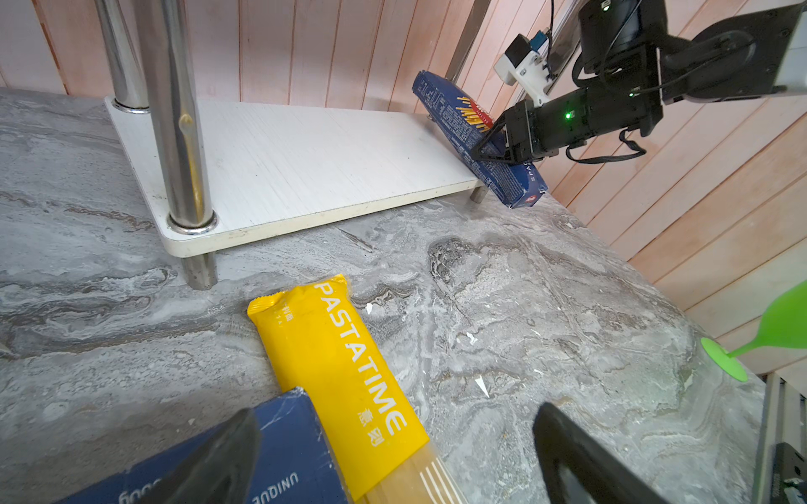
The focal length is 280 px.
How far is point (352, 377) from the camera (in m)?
0.205
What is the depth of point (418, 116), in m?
0.535
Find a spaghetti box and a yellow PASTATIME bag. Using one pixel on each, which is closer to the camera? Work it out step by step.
Spaghetti box: at (517, 184), depth: about 39.2 cm
Yellow PASTATIME bag: at (323, 352), depth: about 21.2 cm
Compare the depths: 21.2 < 39.2
Answer: yellow PASTATIME bag
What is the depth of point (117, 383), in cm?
18.3
